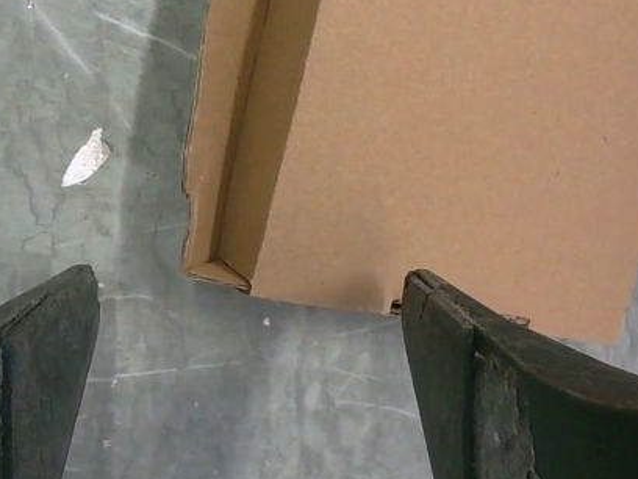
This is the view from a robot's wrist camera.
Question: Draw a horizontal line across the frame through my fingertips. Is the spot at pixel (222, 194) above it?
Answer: Yes.

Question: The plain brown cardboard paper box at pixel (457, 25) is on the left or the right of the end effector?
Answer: Easy: right.

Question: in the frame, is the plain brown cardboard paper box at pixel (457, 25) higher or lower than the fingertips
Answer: In the frame, the plain brown cardboard paper box at pixel (457, 25) appears higher than the fingertips.

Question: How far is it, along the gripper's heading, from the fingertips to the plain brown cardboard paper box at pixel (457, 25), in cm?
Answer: Estimated 5.0 cm.

